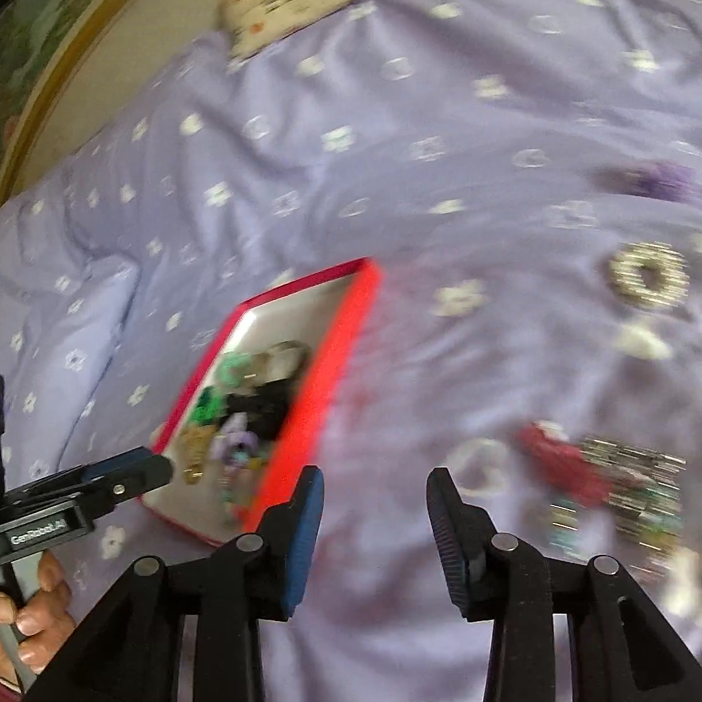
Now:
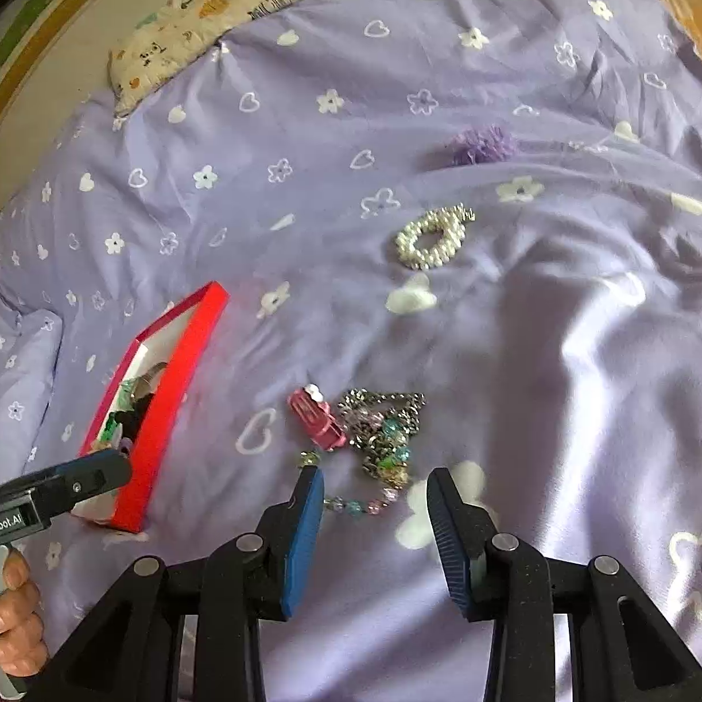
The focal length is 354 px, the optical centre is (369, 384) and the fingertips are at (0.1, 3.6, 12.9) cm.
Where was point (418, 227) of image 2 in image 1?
[632, 259]
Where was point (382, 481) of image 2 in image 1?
[646, 547]
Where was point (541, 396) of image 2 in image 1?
out of view
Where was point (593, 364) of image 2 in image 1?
out of view
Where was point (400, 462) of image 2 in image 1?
[668, 530]
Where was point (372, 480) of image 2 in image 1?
[634, 544]
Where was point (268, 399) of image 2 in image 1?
[482, 425]
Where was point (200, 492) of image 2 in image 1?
[390, 530]
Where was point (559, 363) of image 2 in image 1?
out of view
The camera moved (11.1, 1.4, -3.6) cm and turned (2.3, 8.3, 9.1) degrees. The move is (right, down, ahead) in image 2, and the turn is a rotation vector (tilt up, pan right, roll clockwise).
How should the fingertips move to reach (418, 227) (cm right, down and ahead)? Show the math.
Same point in image 1: (632, 259)
Lens distortion: too large to triangulate
Depth by eye ≈ 26.3 cm
Right of the camera ≈ 3.9 cm
Down from the camera ≈ -12.6 cm
From the fingertips = (right, down, depth) − fingertips = (3.9, -12.6, 26.3) − (0.1, 3.6, 12.9) = (3.8, -16.2, 13.4) cm
Is that point where the fingertips would close? no
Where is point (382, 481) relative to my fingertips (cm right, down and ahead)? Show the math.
Same point in image 1: (646, 547)
Lens distortion: too large to triangulate
Depth by eye ≈ 15.8 cm
Right of the camera = (x − centre x) × depth ÷ focal length = (382 − 369) × 15.8 ÷ 354 = 0.6 cm
Down from the camera = (y − centre y) × depth ÷ focal length = (481 − 384) × 15.8 ÷ 354 = 4.3 cm
From the fingertips = (right, down, depth) − fingertips = (0.6, 4.3, 15.8) − (0.1, 3.6, 12.9) = (0.5, 0.7, 2.9) cm
Is that point where the fingertips would close? no
